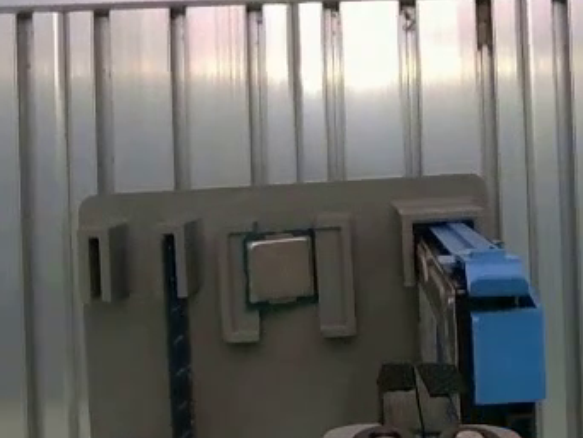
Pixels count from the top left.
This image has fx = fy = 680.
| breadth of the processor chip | 3 cm |
